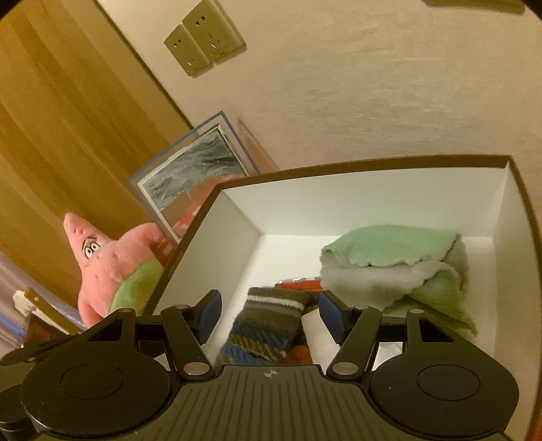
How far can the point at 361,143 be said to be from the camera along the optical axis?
0.271 meters

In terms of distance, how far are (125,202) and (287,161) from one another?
35.0 centimetres

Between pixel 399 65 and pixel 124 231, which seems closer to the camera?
pixel 399 65

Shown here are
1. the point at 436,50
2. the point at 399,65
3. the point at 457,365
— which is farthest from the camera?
the point at 399,65

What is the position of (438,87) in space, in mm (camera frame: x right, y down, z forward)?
(140, -123, 150)

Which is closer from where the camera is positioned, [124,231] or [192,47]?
[192,47]

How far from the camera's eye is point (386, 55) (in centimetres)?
15.9

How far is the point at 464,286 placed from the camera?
200 millimetres

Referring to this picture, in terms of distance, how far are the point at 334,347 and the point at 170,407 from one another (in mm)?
209

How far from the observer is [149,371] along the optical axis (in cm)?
5.2

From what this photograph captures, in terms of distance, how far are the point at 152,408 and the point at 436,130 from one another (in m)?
0.268

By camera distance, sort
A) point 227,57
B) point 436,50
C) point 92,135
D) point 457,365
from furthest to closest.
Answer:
point 92,135 → point 227,57 → point 436,50 → point 457,365

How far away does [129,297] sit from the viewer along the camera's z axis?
372 millimetres

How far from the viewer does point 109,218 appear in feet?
1.512

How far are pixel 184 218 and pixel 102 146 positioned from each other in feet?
0.784

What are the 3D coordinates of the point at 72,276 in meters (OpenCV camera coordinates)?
(-0.435, 0.092, 0.425)

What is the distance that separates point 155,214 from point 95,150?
19.6 centimetres

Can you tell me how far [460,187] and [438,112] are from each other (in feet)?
0.234

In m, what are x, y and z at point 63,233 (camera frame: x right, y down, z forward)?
(-0.428, -0.002, 0.396)

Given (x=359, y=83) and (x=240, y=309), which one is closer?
(x=359, y=83)

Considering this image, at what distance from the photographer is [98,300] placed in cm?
35.5

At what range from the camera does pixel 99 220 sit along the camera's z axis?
17.57 inches

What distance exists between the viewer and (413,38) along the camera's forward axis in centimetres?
12.9
